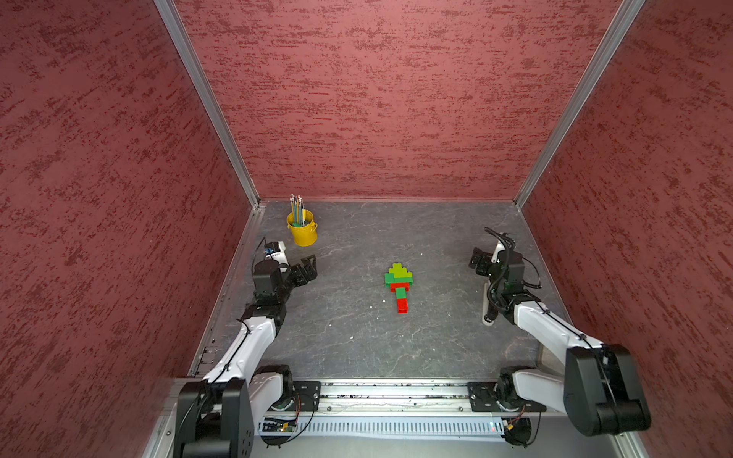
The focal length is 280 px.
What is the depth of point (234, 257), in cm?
110.1
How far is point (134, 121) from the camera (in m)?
0.64
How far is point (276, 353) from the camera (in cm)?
83.6
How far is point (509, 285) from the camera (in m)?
0.68
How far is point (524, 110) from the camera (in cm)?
94.0
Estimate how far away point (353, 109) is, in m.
0.93
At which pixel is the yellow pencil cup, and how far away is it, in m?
(305, 231), 1.014 m
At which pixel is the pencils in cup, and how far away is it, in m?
(297, 210), 1.003 m
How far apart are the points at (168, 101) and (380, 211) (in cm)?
78.5
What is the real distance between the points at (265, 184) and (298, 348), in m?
0.70
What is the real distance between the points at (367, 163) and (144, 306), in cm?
81.7
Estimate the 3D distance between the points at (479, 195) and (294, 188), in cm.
82.4
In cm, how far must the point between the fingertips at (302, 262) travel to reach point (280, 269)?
18.3
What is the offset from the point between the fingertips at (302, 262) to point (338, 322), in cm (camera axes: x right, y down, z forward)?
11.1, 19.8, 1.9
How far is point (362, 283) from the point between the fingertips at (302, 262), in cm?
23.1
